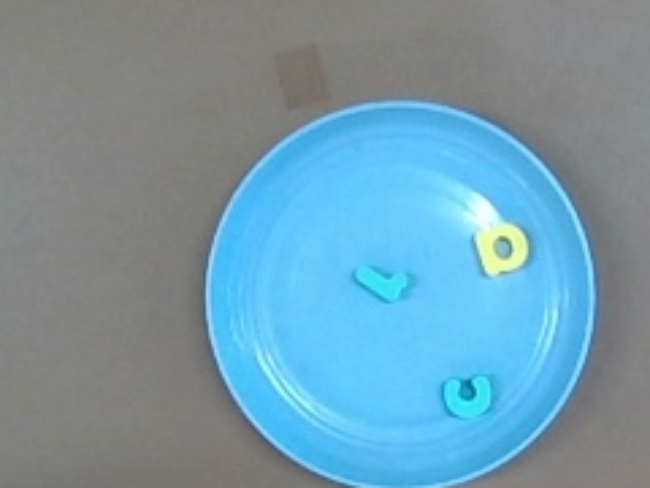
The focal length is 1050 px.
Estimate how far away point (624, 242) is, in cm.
54.8
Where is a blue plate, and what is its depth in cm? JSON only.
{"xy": [399, 340], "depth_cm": 55.3}
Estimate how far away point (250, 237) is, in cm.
53.8
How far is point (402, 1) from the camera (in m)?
0.54
